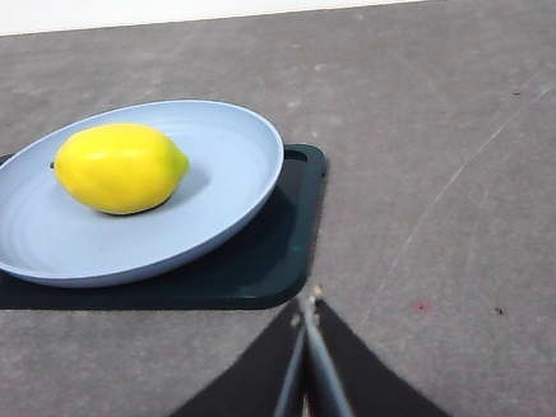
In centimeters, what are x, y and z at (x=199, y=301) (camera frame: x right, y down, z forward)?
(-4.1, 4.9, 30.3)

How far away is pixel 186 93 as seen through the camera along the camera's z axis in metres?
0.553

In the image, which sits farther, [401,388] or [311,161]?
[311,161]

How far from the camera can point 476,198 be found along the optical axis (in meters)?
0.348

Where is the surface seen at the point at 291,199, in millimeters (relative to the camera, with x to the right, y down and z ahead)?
(9, -6, 369)

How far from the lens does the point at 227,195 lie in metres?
0.373

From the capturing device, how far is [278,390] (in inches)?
3.46

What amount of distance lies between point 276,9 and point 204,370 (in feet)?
1.863

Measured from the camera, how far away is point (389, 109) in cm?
46.4

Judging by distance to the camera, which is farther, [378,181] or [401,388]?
[378,181]

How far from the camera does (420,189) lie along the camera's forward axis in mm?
365

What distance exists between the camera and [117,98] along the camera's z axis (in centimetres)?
56.4

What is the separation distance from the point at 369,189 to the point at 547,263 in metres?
0.121

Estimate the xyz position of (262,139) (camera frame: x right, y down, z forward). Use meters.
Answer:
(-0.011, -0.047, 0.394)

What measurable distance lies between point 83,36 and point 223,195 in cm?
48.9

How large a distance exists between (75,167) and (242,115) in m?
0.123

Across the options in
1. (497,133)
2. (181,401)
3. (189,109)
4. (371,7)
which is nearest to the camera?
(181,401)

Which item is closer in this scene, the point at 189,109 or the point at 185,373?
the point at 185,373

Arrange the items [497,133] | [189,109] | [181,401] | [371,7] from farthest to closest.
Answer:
1. [371,7]
2. [189,109]
3. [497,133]
4. [181,401]

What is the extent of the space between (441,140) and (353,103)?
99 mm

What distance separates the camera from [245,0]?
73.2 cm

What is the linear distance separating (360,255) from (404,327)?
58mm

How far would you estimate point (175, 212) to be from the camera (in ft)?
1.206
